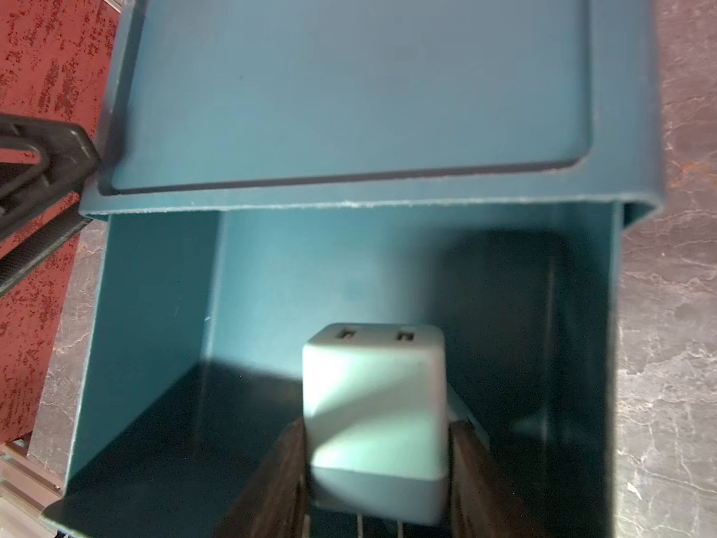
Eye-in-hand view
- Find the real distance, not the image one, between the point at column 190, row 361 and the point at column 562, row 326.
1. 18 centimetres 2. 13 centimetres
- 1. 18 centimetres
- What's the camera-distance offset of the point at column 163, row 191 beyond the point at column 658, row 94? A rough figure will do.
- 6 centimetres
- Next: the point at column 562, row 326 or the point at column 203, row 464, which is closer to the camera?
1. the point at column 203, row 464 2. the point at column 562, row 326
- 2. the point at column 562, row 326
